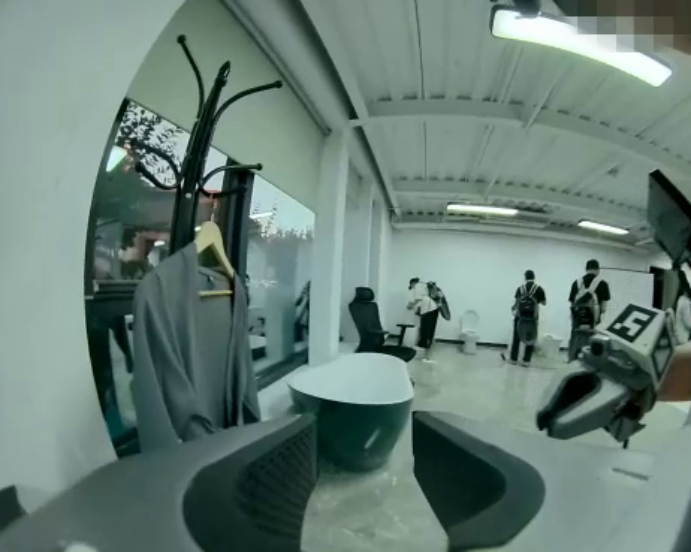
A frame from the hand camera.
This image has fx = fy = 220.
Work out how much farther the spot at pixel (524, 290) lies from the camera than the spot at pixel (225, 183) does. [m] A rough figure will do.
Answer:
approx. 1.7 m
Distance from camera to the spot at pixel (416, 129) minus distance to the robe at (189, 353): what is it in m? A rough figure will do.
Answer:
approx. 1.9 m
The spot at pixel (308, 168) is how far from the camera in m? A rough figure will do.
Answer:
approx. 1.7 m
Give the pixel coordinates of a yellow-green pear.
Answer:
I can't see the yellow-green pear here.
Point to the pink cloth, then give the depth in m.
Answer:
I can't find the pink cloth in this picture.
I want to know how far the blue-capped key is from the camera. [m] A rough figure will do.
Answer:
There isn't a blue-capped key in this view.
